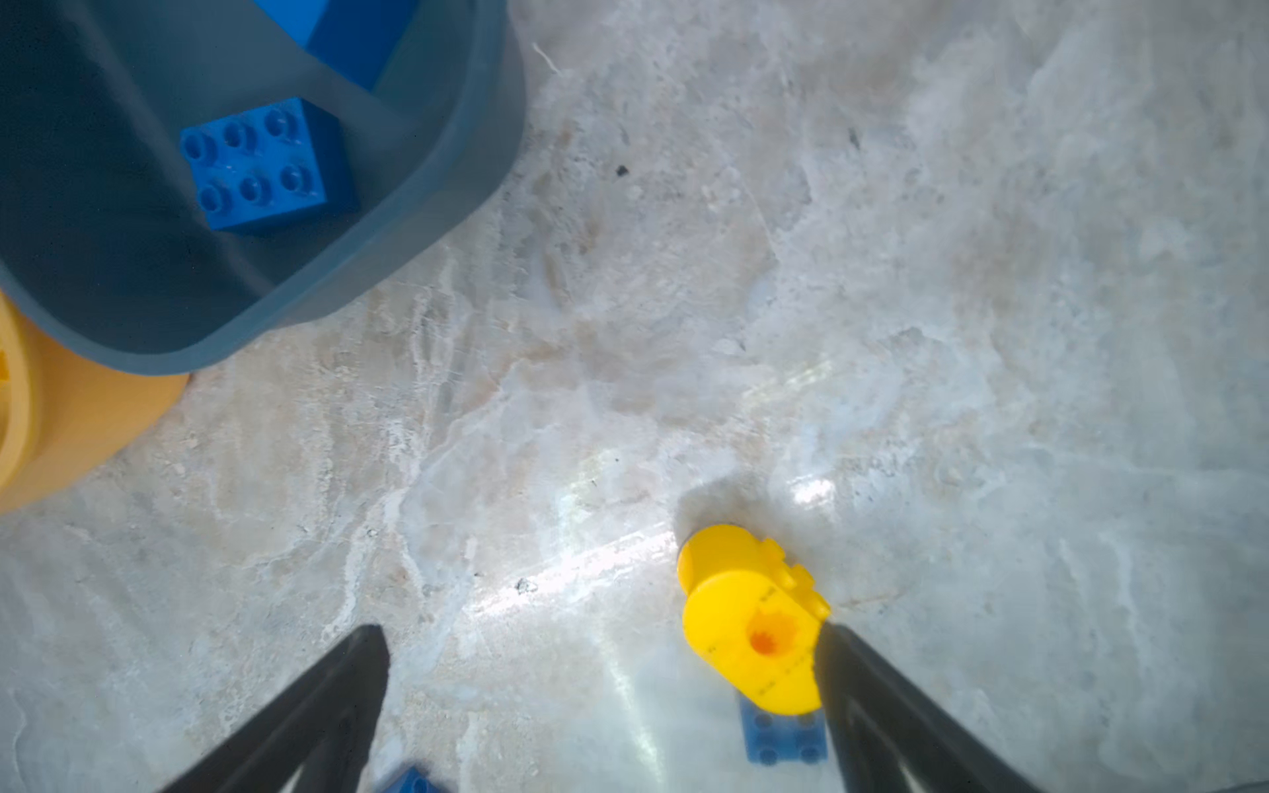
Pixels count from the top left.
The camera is 17 cm above the table.
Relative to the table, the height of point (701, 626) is 3 cm.
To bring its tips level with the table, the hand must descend 9 cm.
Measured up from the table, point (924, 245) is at 0 cm.
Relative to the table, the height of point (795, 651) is 3 cm.
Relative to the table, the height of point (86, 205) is 4 cm.
